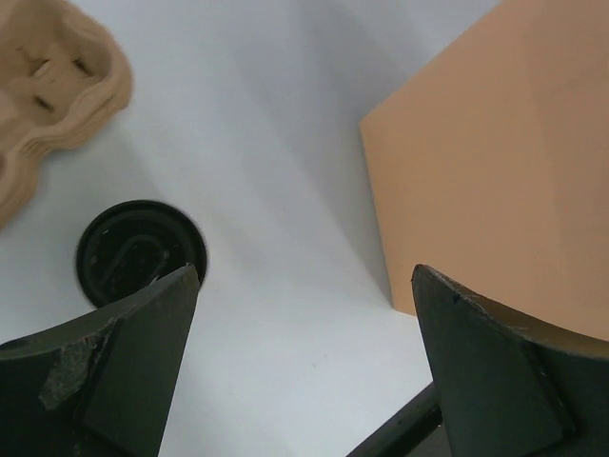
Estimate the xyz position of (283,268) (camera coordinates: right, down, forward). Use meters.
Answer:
(-0.025, 0.038, 0.378)

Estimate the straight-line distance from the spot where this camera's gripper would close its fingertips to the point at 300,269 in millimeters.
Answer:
234

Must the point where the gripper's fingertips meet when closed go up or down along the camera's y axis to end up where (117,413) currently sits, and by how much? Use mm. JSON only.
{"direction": "down", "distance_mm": 26}

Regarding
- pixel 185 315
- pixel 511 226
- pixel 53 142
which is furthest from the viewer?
pixel 53 142

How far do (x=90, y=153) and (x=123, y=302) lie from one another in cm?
29.7

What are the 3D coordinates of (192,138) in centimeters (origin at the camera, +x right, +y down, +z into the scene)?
(-11.4, -9.2, 36.8)

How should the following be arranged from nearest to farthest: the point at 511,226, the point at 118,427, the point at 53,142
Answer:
the point at 118,427, the point at 511,226, the point at 53,142

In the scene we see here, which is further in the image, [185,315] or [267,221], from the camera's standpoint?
[267,221]

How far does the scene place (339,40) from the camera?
1.360 feet

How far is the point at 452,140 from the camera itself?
0.910ft

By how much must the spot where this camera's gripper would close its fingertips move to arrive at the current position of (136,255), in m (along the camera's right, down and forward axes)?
(-0.115, -0.001, 0.103)

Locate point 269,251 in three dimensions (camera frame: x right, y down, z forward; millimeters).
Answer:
(-38, 20, 377)

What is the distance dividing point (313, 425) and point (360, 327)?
0.356 ft

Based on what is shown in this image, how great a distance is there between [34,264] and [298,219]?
24.4 cm

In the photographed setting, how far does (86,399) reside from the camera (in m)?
0.076

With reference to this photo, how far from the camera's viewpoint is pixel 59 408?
0.068 m

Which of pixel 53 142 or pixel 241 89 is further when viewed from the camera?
pixel 241 89

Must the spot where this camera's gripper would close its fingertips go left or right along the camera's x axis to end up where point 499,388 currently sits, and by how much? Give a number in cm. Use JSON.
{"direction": "right", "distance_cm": 4.5}

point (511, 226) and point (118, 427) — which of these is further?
point (511, 226)

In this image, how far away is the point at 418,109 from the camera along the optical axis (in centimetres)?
31.1

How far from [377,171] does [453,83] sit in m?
0.134

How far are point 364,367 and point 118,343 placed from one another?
341mm

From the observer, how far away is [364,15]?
0.425 m

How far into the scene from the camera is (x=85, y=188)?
34.1cm

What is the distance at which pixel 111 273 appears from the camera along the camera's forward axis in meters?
0.248

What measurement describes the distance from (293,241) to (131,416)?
0.292 meters

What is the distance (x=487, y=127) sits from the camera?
24.5 centimetres
